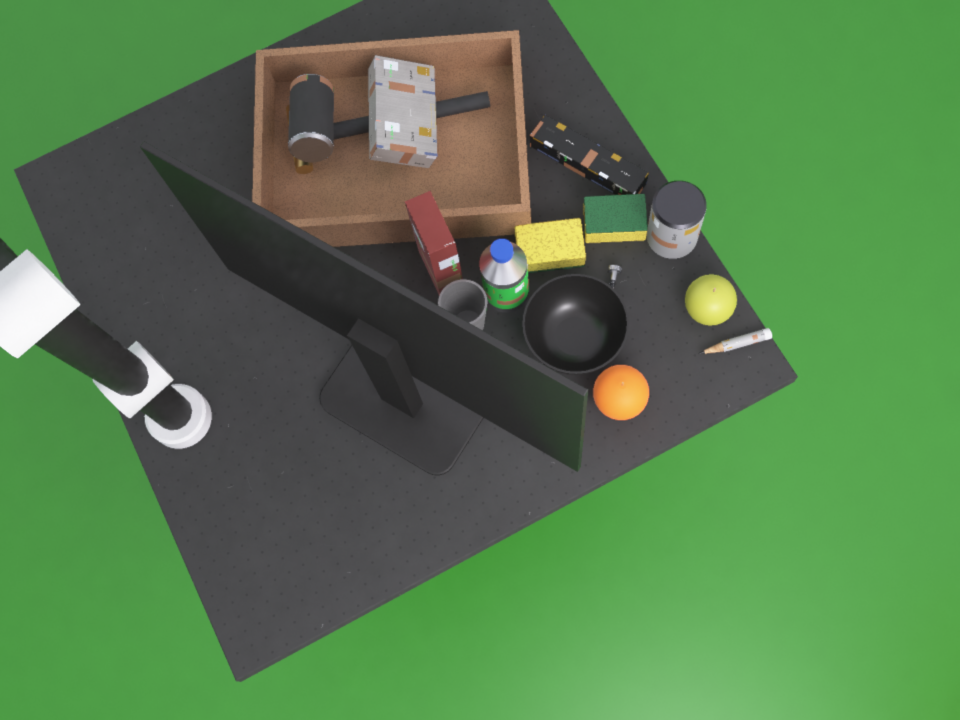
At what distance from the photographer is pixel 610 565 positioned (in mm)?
2213

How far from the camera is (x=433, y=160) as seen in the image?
165.4 centimetres

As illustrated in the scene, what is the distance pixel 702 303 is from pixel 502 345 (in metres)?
0.524

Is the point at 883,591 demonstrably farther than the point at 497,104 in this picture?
Yes

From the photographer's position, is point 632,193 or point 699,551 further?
point 699,551

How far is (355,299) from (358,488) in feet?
1.252

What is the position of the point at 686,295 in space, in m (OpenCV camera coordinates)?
(0.289, -0.090, 1.547)

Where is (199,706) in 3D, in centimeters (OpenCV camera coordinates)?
(-55.3, 68.4, 217.9)

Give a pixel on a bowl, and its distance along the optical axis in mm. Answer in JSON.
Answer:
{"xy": [575, 324], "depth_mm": 1583}

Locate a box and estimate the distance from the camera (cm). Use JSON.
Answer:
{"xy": [402, 112], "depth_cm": 164.6}

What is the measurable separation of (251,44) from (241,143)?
104.5cm

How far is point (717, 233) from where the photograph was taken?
242.3 centimetres

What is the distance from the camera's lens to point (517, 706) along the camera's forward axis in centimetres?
214.0

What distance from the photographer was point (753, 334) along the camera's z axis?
5.083 ft

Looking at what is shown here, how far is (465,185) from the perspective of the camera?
1665mm

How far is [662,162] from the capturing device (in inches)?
97.84

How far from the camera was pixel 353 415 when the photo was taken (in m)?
1.555

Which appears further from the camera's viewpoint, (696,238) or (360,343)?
(696,238)

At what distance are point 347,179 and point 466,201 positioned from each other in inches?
7.35
